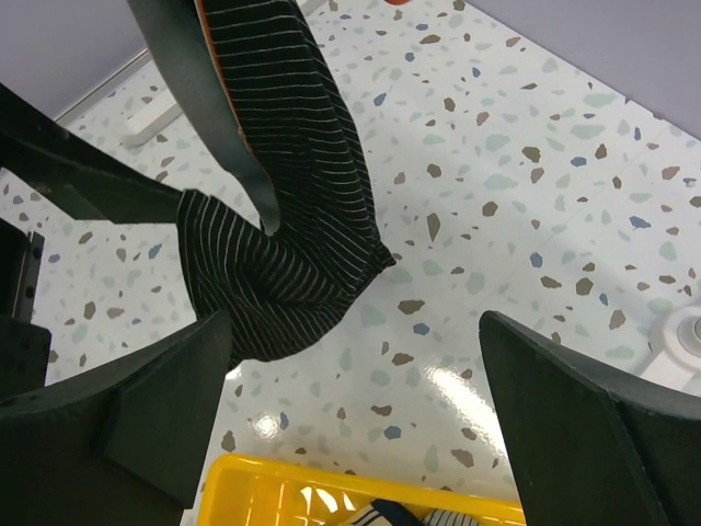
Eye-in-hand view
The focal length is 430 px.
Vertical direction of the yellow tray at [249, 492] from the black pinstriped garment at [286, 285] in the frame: down
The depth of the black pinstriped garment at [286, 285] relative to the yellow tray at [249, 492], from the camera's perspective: closer.
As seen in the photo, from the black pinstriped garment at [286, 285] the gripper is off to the right.
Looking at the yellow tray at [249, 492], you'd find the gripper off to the right in this shot.
